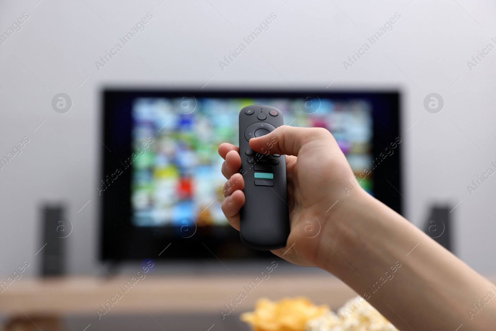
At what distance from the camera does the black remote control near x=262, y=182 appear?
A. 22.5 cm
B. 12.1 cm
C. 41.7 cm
C
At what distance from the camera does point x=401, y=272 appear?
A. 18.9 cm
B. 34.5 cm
B
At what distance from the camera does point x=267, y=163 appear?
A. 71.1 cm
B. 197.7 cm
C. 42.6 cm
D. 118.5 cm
C
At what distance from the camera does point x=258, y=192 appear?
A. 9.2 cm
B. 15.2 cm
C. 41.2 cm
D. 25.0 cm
C
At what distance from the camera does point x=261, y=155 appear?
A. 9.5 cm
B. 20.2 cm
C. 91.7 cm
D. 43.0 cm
D
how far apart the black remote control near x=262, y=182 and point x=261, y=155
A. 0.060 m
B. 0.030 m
B
